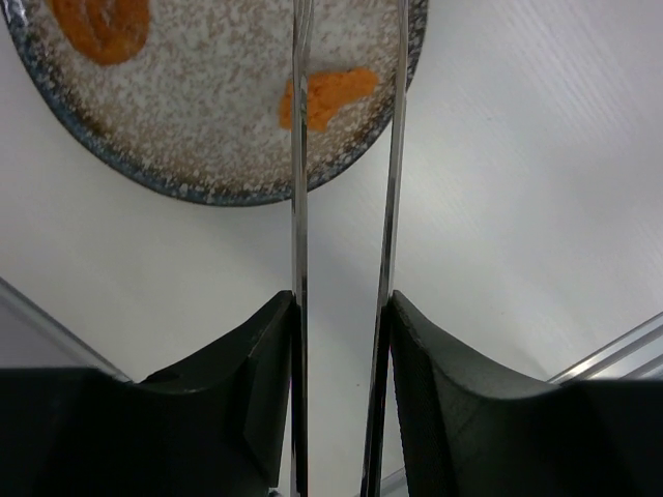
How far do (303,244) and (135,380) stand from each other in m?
0.224

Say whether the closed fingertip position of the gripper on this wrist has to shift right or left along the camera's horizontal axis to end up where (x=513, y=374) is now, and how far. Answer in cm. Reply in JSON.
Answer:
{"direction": "right", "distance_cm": 3.3}

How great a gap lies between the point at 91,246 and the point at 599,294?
0.445 m

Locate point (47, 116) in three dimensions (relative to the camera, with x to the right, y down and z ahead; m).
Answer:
(-0.221, -0.101, 0.305)

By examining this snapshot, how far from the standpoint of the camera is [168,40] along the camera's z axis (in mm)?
280

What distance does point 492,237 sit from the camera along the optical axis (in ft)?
1.104

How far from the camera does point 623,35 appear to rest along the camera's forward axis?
0.280 metres

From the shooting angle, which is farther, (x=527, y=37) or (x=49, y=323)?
(x=49, y=323)

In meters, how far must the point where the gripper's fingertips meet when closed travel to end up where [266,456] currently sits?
0.062

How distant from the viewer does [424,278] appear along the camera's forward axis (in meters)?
0.351

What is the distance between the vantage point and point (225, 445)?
0.067 m

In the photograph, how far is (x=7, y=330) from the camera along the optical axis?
386 millimetres

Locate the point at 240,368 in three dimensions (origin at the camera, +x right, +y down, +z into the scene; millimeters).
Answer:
(-19, 23, 79)

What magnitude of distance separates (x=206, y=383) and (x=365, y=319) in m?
0.307

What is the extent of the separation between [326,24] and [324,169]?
0.098 meters

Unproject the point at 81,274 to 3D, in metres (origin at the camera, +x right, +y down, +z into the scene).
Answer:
(-0.227, 0.023, 0.356)

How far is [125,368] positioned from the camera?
1.289ft

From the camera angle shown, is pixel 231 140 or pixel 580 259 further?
pixel 580 259

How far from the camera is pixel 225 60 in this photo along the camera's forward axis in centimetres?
28.5

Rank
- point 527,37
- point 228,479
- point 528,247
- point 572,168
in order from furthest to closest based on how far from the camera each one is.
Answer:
point 528,247, point 572,168, point 527,37, point 228,479

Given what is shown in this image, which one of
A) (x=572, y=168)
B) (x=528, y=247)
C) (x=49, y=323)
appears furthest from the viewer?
(x=49, y=323)

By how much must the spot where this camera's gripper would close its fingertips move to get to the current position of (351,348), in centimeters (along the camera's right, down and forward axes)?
(1.3, 7.4, 23.0)

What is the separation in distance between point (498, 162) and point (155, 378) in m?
0.303

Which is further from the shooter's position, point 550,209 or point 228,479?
point 550,209

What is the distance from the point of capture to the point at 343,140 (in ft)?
0.976

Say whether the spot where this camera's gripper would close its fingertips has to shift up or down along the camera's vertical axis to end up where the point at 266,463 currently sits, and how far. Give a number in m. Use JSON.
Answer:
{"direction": "down", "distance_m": 0.033}

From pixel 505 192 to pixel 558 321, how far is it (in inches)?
5.41
